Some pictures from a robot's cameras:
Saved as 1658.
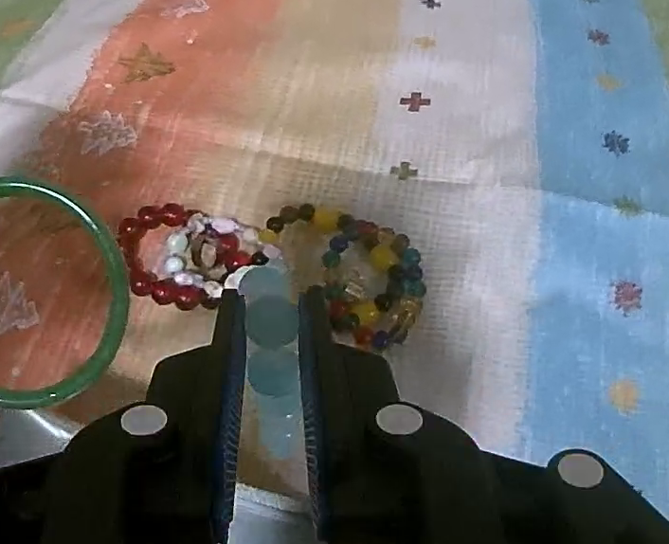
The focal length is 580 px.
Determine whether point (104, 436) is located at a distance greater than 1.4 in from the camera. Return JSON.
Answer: {"answer": true}
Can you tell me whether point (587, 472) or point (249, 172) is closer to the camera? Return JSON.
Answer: {"answer": "point (587, 472)"}
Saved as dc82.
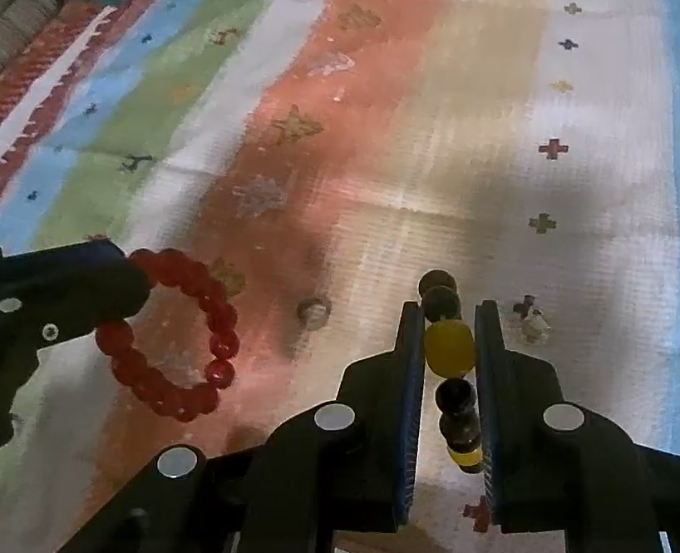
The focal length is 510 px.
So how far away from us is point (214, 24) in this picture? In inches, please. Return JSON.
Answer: {"answer_in": 19.2}
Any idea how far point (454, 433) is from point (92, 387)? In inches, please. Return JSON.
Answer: {"answer_in": 10.9}
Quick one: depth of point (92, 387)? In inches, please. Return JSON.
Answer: {"answer_in": 12.3}
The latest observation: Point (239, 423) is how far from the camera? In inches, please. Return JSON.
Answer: {"answer_in": 11.0}
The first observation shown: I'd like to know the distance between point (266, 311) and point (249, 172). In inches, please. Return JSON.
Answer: {"answer_in": 9.0}
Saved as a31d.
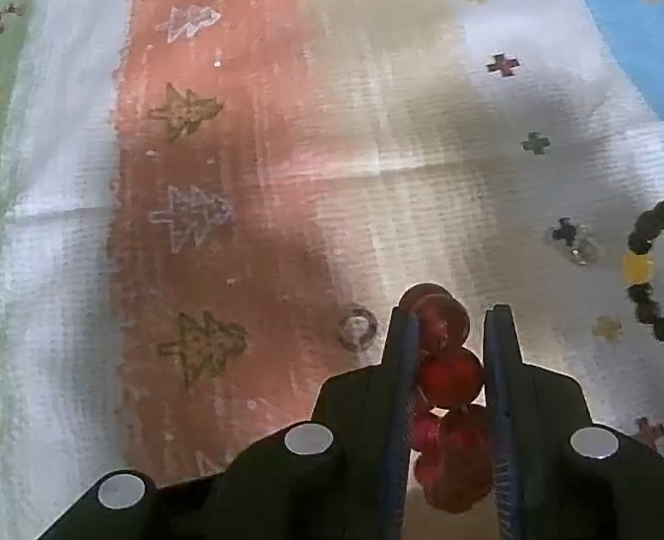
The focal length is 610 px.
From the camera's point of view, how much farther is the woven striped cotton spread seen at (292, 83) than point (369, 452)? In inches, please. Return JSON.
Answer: {"answer_in": 9.9}
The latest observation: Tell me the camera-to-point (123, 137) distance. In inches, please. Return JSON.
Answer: {"answer_in": 12.4}
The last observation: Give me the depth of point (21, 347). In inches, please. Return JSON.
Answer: {"answer_in": 10.5}
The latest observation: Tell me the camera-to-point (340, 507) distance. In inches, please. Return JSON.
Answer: {"answer_in": 2.9}
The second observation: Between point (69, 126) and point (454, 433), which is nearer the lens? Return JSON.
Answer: {"answer": "point (454, 433)"}
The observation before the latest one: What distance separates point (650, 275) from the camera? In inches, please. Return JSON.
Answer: {"answer_in": 9.7}
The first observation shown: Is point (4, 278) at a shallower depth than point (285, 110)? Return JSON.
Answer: {"answer": true}
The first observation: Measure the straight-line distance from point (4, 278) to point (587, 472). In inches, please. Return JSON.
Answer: {"answer_in": 12.1}
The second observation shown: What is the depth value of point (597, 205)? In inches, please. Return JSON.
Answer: {"answer_in": 10.9}
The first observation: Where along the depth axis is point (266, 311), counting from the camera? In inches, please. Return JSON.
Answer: {"answer_in": 4.9}
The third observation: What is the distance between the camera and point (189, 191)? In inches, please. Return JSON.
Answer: {"answer_in": 11.9}
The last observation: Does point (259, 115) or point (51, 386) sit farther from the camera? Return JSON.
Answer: {"answer": "point (259, 115)"}
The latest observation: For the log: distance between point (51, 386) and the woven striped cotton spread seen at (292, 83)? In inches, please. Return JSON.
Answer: {"answer_in": 8.2}
